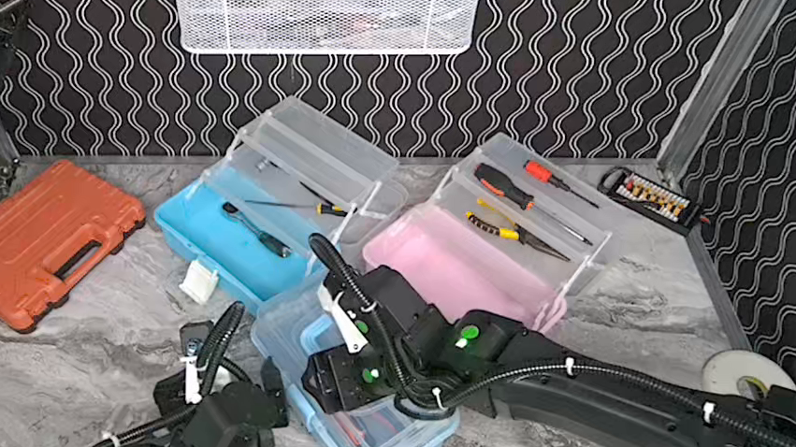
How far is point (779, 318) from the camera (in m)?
0.978
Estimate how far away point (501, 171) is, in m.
1.031
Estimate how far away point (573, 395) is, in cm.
52.5
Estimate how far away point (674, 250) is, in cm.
111.4
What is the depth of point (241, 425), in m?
0.606
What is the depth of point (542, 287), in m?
0.987
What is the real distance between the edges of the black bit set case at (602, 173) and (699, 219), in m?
0.164
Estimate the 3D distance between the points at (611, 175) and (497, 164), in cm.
28.0
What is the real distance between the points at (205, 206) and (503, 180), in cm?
46.2
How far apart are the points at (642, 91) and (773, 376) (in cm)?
48.2
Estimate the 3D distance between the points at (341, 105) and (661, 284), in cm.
57.7
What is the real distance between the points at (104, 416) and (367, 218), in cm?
46.4
